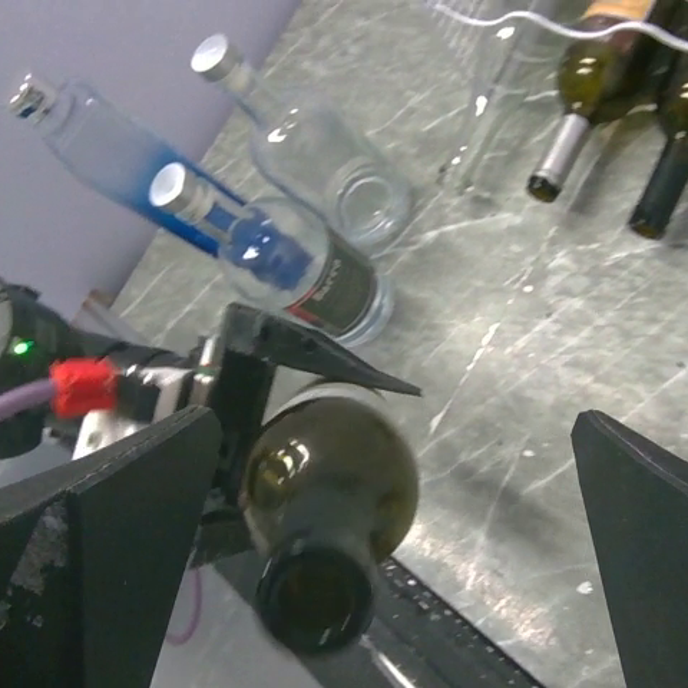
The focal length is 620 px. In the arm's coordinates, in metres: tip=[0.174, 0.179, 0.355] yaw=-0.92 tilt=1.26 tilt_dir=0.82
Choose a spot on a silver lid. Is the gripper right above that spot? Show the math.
Silver lid: at (215, 56)
Spot straight below the gripper: (645, 517)
Gap right in the picture: about -0.224 m
Gap up in the picture: about 0.318 m
Picture right, in the arm's axes = (cos(yaw), sin(yaw)) = (cos(-0.92), sin(-0.92)) = (0.606, -0.796)
Picture up, in the arm's axes = (-sin(yaw), cos(yaw)) = (0.796, 0.606)
Move = gap right * picture right + gap up * picture up = -0.224 * (0.606, -0.796) + 0.318 * (0.796, 0.606) = (0.117, 0.371) m
New position = tip + move = (0.174, 0.179) + (0.117, 0.371) = (0.291, 0.550) m
Length of the move = sqrt(0.117^2 + 0.371^2) = 0.389 m
Lined up (within 0.02 m)? 0.389 >= 0.02, so no
